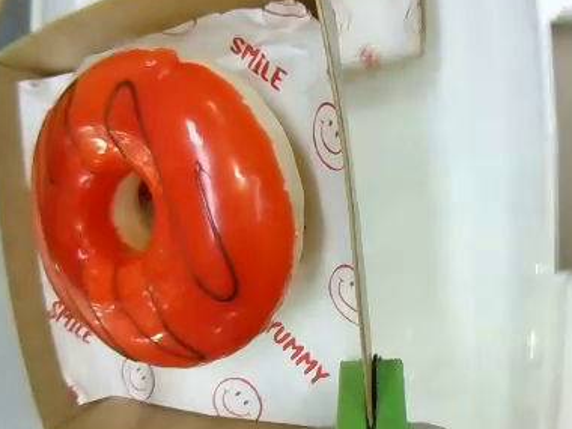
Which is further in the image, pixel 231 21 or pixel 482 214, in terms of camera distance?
pixel 482 214

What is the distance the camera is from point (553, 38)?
205 millimetres

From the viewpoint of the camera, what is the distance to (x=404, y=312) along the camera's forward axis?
0.810 ft

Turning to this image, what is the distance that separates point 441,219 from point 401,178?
0.085ft

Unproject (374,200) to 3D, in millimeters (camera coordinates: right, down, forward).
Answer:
(40, -6, 247)

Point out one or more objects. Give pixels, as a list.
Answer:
- cardboard holder [334,152]

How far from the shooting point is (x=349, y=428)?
0.371 ft

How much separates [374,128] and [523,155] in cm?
6.8

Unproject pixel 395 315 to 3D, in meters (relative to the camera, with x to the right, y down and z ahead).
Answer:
(0.051, 0.047, 0.249)

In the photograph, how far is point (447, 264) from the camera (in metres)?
0.235

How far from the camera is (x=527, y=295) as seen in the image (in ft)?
0.721

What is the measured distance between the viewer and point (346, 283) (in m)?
0.155

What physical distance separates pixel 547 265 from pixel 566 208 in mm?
29

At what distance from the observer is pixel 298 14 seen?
0.145 m

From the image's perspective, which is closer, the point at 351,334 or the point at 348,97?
the point at 351,334

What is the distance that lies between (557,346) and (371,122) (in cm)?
12.7

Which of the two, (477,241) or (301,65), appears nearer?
(301,65)

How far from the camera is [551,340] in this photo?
0.196 m
